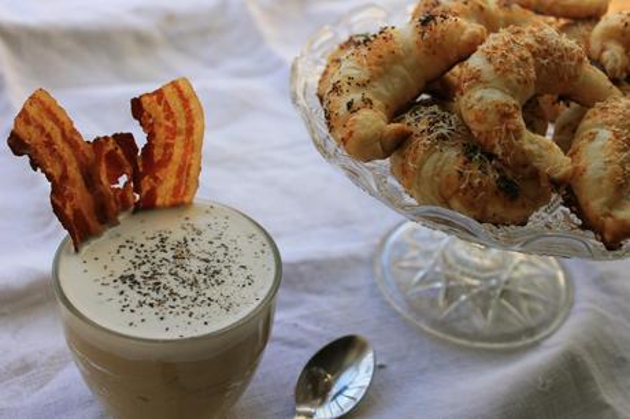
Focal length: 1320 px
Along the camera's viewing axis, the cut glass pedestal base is 64.0 centimeters out.
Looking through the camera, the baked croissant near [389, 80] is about 56.4 centimeters away.
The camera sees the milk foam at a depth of 51.6 centimeters.
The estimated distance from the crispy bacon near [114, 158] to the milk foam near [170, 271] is 5.5 centimeters.
